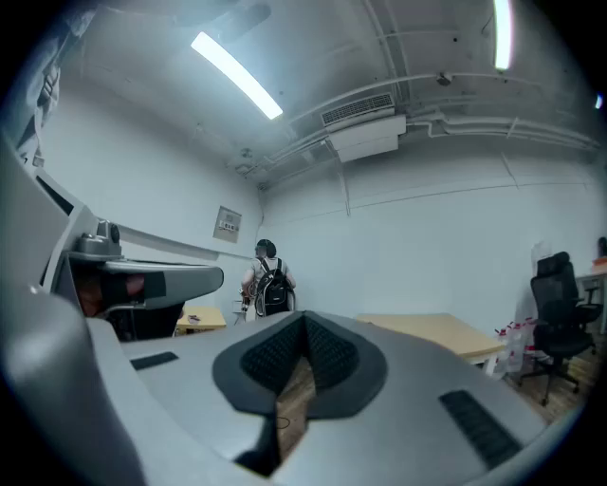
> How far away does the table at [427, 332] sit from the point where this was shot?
71.0 centimetres
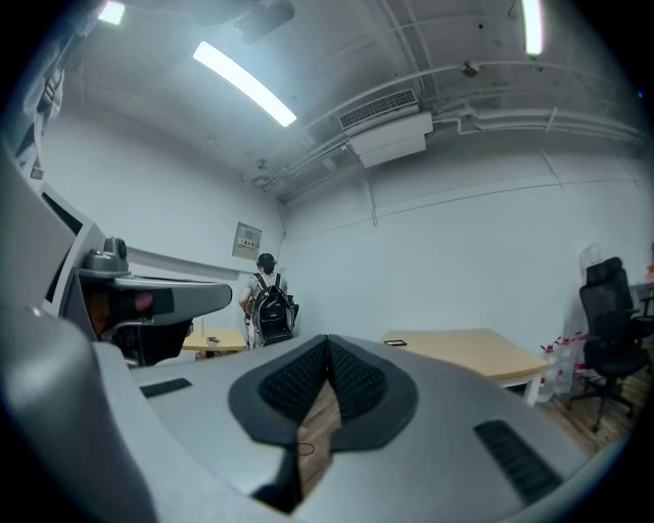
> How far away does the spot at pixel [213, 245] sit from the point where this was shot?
155.2 centimetres
